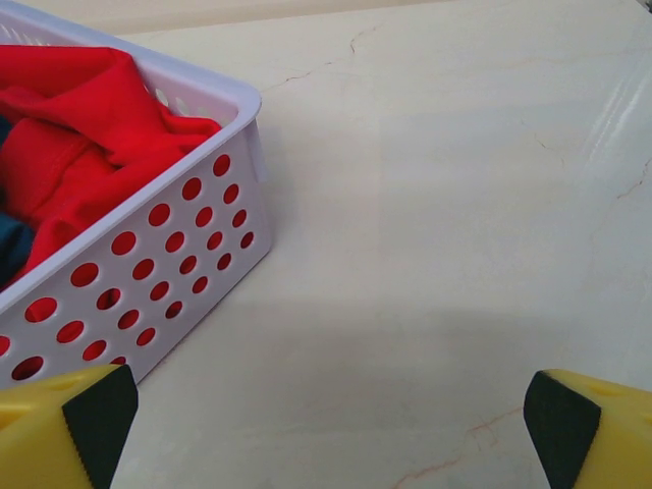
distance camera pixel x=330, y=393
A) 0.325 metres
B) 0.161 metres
B
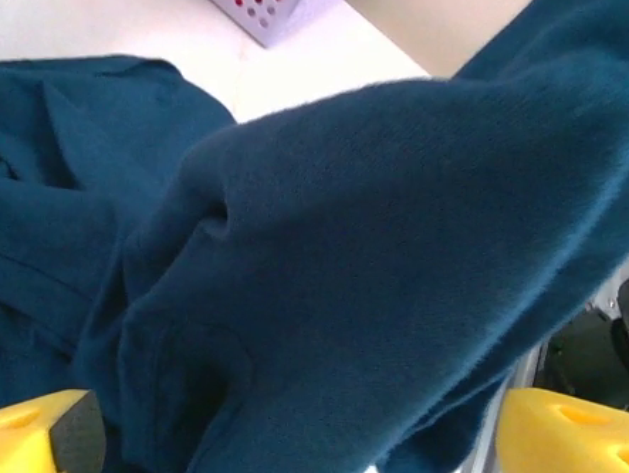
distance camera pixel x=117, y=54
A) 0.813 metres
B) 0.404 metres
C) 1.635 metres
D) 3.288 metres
B
